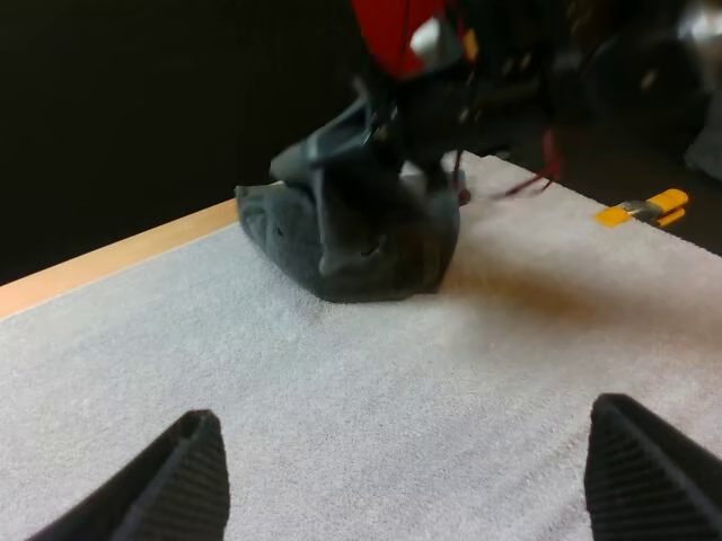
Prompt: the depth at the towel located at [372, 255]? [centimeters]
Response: 61.7 cm.

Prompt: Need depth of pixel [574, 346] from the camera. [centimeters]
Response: 60.2 cm.

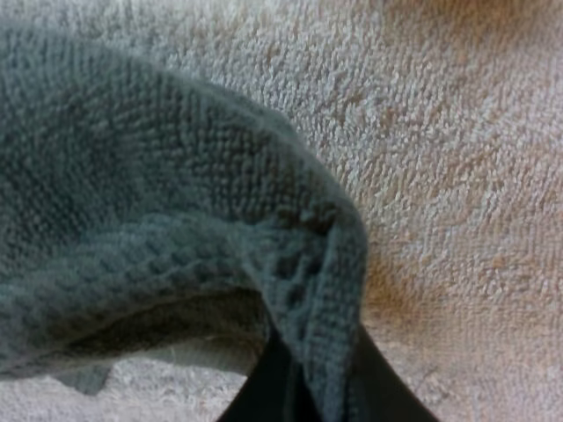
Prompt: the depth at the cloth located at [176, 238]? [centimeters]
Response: 14.2 cm.

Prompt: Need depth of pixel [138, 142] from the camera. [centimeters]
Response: 14.3 cm.

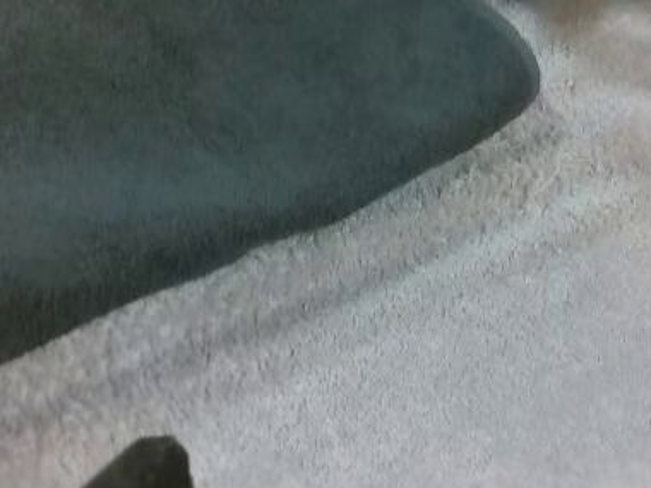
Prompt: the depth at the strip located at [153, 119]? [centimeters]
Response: 38.5 cm.

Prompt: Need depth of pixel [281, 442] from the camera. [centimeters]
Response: 37.3 cm.

